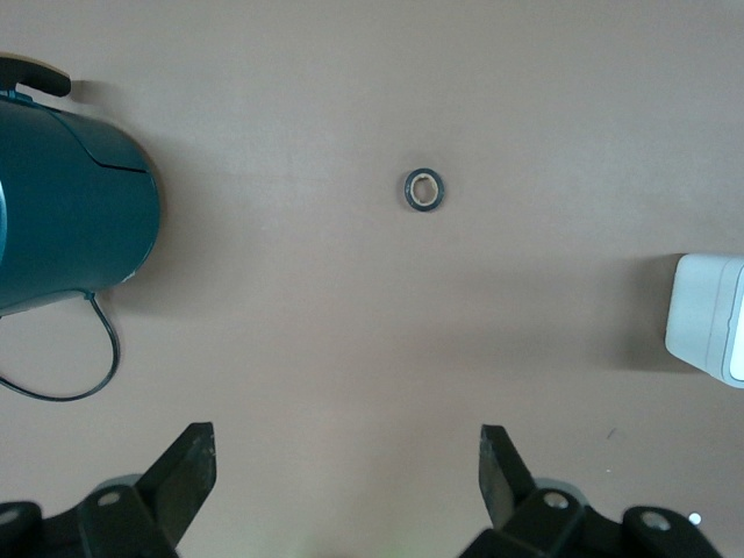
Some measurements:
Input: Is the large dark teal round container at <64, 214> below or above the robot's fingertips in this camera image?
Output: Above.
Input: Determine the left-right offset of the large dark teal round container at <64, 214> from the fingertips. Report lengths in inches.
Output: Left by 11.1 inches.
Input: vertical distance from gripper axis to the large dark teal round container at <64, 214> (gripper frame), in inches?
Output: Up by 4.1 inches.
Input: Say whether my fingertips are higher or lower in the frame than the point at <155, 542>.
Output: Higher.
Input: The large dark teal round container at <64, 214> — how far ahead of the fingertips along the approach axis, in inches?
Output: About 10.5 inches.
